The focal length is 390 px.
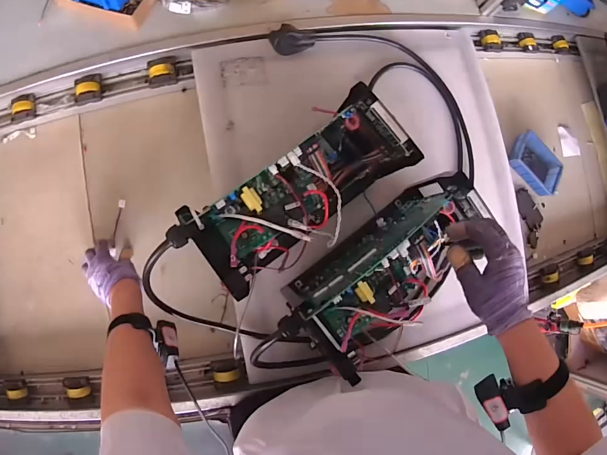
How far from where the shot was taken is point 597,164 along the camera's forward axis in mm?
927

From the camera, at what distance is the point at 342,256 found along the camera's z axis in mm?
625

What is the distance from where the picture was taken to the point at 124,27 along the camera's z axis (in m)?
0.604

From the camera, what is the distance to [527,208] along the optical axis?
0.841 metres

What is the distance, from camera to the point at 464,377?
5.148 ft

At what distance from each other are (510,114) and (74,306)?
108.5cm

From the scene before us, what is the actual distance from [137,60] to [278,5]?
0.288m

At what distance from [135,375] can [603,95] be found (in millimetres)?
1319

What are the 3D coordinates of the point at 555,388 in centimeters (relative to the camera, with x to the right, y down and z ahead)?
(28.4, 17.7, 33.8)

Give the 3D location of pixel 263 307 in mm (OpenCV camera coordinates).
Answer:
(-65, 133, 639)

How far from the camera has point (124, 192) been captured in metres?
0.673

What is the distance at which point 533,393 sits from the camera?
0.349m

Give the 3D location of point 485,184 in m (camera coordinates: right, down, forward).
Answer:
(0.367, -0.081, 0.717)

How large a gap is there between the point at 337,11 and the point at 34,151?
0.674 m

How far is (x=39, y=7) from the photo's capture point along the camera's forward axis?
55.6 centimetres

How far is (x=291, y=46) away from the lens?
24.19 inches

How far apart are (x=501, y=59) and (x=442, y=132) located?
358mm

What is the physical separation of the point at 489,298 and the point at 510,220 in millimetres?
435
